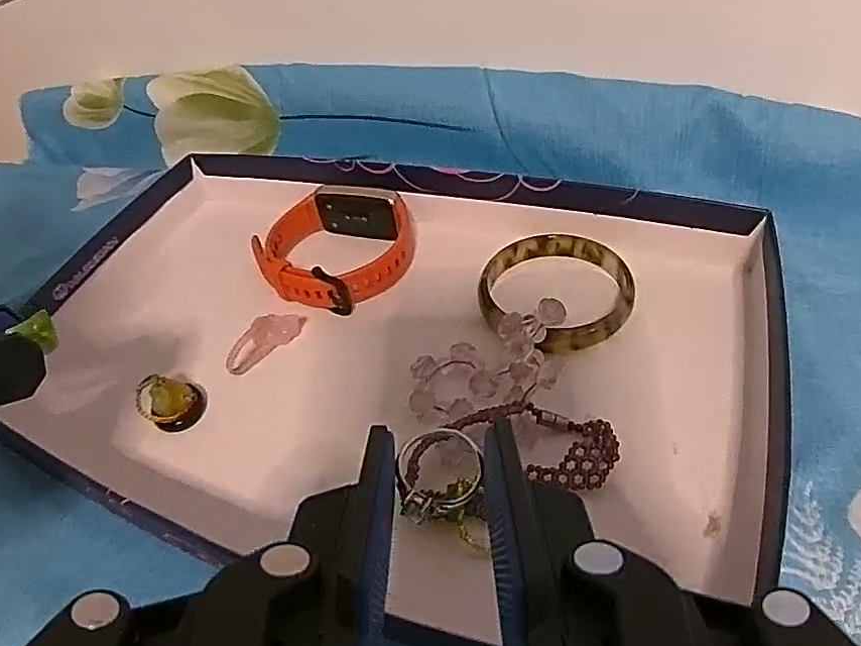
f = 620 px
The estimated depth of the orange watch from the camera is 0.28 metres.
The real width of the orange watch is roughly 0.07 metres.
